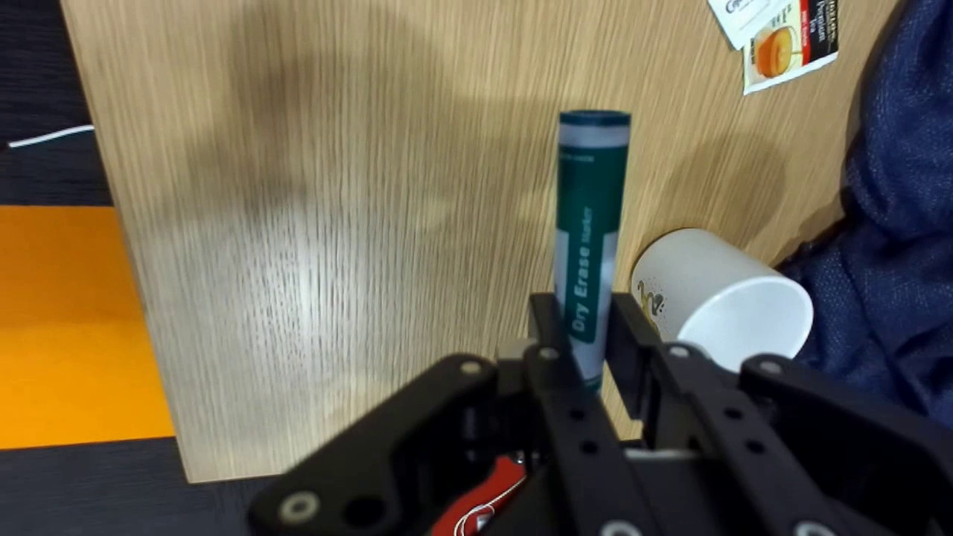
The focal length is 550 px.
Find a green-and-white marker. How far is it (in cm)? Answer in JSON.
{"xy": [593, 129], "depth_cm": 13.2}
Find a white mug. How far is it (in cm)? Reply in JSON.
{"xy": [719, 302], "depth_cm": 32.7}
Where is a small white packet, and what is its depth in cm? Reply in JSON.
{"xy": [792, 47], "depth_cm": 33.5}
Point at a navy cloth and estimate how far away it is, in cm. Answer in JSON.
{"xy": [875, 276], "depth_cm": 37.6}
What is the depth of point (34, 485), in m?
1.391
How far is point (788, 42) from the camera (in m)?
0.333
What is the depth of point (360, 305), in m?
0.375
